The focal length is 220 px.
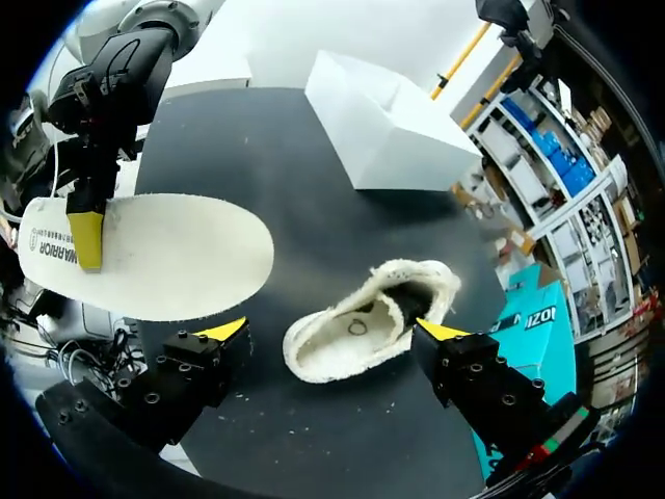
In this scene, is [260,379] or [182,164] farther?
[182,164]

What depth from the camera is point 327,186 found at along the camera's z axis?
357 millimetres

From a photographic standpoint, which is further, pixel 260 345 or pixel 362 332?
pixel 362 332

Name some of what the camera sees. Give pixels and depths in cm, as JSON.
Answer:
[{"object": "shoe", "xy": [364, 327], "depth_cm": 25.5}]

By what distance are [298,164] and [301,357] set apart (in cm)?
29.9

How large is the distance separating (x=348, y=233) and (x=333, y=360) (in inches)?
7.20

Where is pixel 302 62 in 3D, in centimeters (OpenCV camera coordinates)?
(-18.5, -112.7, 98.9)

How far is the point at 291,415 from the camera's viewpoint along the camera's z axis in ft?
0.62

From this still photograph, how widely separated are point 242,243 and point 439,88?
4.913ft

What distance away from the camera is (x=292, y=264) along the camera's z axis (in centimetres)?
27.5

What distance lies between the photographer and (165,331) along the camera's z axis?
0.18 m

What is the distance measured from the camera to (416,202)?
424mm

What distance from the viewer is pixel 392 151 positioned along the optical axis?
30.7cm

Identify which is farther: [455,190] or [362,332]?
[455,190]

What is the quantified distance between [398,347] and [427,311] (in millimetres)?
78

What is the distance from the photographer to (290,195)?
1.055 ft

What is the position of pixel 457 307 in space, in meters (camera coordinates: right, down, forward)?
(0.225, 0.109, 0.341)

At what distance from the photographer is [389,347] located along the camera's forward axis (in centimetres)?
18.6
